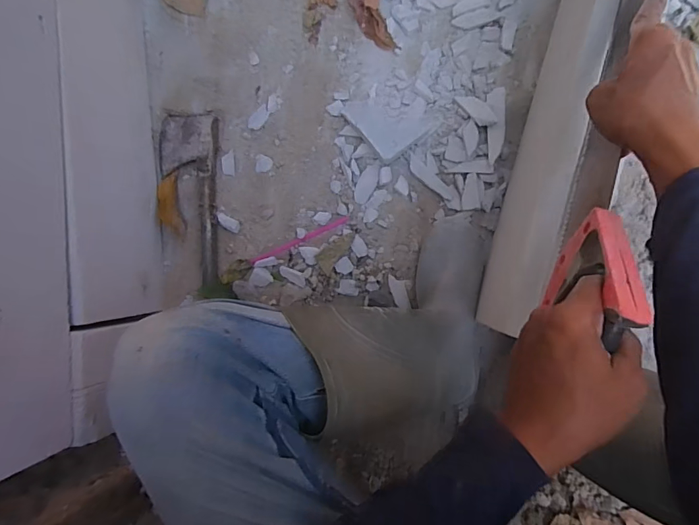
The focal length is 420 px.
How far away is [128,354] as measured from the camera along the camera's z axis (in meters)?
0.32

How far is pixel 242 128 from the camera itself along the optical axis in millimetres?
721

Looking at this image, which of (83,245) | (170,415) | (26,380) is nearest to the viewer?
(170,415)

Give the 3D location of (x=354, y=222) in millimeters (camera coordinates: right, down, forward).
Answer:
(7, -64, 677)

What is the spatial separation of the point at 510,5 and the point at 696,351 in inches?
23.72

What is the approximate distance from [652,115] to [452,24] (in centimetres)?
45.6

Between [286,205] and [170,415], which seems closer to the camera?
[170,415]

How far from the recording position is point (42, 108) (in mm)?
538

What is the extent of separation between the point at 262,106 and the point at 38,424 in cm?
54.7

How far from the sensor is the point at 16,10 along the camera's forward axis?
52.9 cm

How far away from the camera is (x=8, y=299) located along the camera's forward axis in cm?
46.3

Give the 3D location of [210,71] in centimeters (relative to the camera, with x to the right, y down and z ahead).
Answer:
(-24.2, -33.2, 73.5)

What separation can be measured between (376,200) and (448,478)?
1.489 feet

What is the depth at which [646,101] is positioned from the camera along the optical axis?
0.32 m

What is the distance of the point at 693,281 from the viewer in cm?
28.7

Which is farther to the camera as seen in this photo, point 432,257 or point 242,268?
point 242,268

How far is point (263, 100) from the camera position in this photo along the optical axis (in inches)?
28.14

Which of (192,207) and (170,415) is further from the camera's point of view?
(192,207)

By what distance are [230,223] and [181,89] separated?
0.25 metres

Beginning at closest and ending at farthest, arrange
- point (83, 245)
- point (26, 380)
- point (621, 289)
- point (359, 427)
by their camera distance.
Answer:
1. point (621, 289)
2. point (359, 427)
3. point (26, 380)
4. point (83, 245)

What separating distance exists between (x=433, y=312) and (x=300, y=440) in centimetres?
26.3

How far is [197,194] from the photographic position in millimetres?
724

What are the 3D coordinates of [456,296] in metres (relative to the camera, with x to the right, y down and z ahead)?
(0.152, 0.048, 0.601)
